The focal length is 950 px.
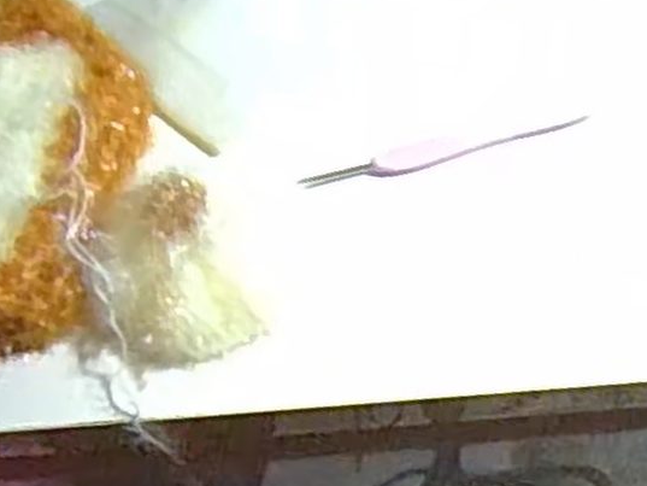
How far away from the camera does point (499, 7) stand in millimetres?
439

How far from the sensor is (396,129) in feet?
1.383

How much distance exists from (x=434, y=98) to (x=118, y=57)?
0.433ft

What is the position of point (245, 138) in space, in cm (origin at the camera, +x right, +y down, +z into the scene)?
(-3.2, -4.5, 42.1)

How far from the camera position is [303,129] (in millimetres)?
424

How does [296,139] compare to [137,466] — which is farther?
[137,466]

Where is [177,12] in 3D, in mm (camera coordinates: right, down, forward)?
(-63, -103, 448)

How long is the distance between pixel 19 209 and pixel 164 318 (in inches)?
2.67

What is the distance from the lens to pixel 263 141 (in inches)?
16.55

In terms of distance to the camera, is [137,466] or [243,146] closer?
[243,146]

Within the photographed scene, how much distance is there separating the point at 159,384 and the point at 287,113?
0.133m

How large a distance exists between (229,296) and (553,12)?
203 mm

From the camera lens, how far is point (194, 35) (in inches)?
17.37

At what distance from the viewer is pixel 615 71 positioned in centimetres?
40.6

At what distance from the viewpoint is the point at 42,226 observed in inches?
14.13

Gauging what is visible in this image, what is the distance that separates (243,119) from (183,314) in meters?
0.111

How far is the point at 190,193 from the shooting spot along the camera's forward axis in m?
0.344

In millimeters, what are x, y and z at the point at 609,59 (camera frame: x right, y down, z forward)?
(127, -82, 409)

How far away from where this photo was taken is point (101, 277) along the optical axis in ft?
1.136

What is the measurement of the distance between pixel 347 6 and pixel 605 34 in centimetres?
12.1
